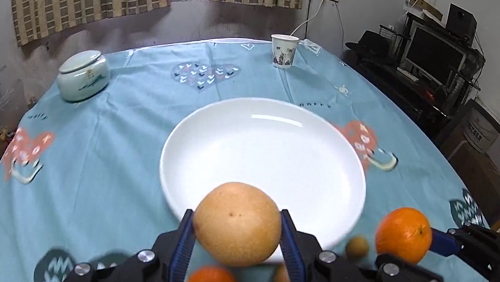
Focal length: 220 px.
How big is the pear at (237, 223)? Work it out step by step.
Actual size ~ 4.4 cm
Edges: (207, 193), (270, 256)
Size in pixels = sqrt((270 - 207)**2 + (256 - 193)**2) = 89 px
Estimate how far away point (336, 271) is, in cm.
6.6
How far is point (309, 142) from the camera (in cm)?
32.7
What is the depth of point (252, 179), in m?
0.275
